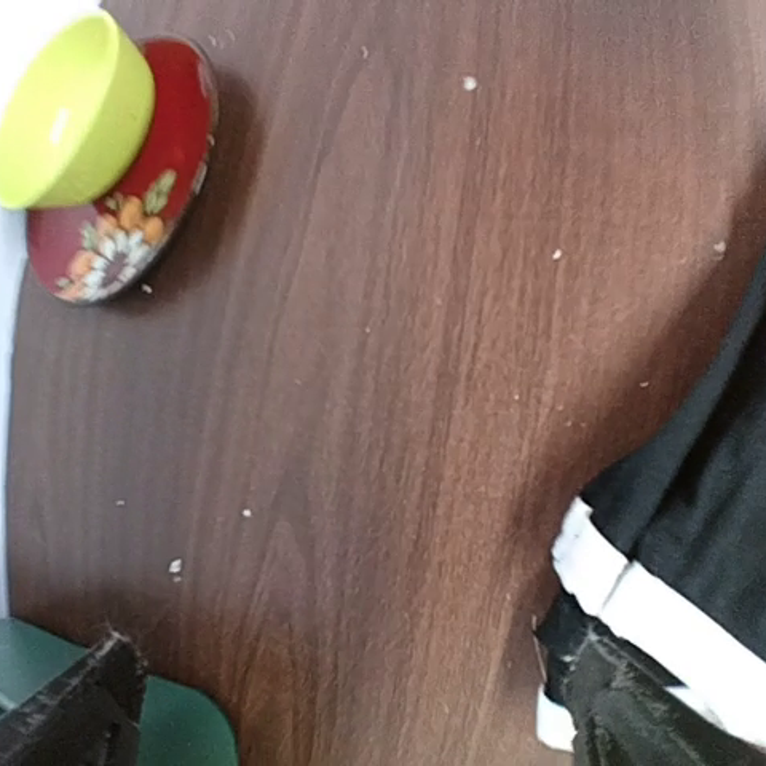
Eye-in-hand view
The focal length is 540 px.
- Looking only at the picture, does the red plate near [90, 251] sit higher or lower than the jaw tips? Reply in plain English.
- In the picture, the red plate near [90, 251] appears higher than the jaw tips.
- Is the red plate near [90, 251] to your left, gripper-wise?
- yes
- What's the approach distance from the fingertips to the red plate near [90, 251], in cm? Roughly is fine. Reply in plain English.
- The remaining forward travel before the fingers are even with the red plate near [90, 251] is 21 cm.
